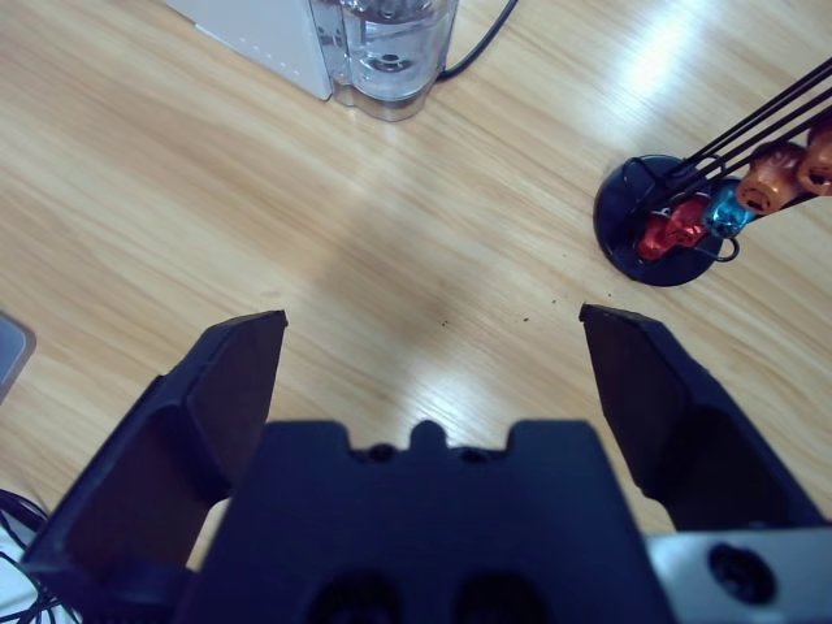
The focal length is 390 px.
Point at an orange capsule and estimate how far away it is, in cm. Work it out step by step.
Position in the image: (770, 185)
Endpoints: (750, 164), (801, 192)
Size in the image = √((801 − 750)² + (192 − 164)²) = 58 px
Real size ≈ 2.8 cm
Distance = focal length × real size ÷ size in the image = 390 × 2.8 ÷ 58 = 18.8 cm
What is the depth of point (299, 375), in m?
0.295
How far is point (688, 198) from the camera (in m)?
0.252
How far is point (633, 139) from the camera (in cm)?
32.9
